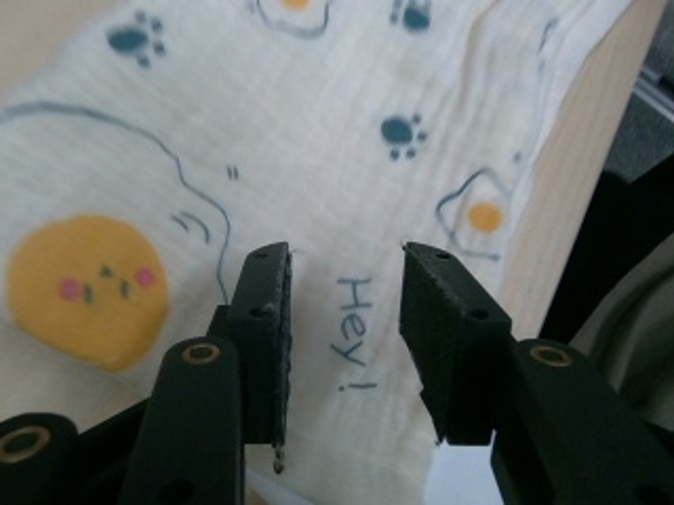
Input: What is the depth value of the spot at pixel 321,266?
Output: around 0.140 meters
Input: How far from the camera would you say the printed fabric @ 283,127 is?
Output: around 0.146 meters
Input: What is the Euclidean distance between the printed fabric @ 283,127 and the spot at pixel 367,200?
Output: around 0.036 meters
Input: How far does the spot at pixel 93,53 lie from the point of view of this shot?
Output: around 0.133 meters
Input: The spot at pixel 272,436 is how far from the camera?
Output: around 0.076 meters
